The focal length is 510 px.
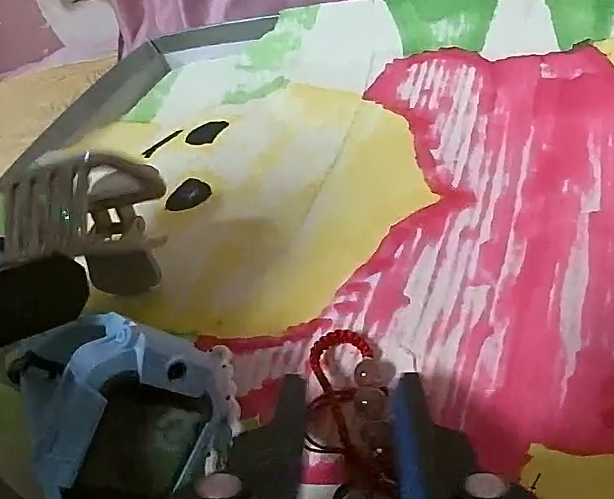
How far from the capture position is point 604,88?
0.175 meters

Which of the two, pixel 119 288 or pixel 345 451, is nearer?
pixel 345 451

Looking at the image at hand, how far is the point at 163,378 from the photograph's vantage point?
4.24 inches

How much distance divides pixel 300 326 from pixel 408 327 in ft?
0.110

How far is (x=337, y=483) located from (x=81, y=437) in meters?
0.063

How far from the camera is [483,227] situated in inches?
6.33

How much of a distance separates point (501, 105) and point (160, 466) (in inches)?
7.16

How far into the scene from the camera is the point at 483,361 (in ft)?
0.416

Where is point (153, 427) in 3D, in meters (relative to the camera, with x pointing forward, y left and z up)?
(0.107, 0.036, -0.041)

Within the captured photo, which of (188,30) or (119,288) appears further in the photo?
(188,30)

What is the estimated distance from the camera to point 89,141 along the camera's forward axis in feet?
0.896

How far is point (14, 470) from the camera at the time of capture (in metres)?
0.133

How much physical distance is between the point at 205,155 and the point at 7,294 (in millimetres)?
143

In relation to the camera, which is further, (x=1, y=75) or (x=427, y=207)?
(x=1, y=75)

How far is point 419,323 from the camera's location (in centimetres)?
14.1

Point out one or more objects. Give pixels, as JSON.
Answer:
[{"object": "red cord bead bracelet", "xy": [368, 406]}]

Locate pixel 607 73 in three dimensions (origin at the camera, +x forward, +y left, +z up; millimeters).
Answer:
(176, -126, 76)

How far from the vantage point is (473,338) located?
0.435ft
